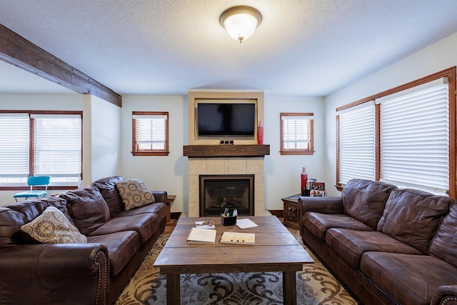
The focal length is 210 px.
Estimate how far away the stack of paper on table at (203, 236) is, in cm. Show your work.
Opposite edges: (188, 235), (215, 237)
Actual span ≈ 26.8 cm
Apparent span = √((215 - 188)² + (237 - 235)²) = 27 px
Distance = focal length × actual span / apparent span = 210 × 26.8 / 27 = 208.4 cm
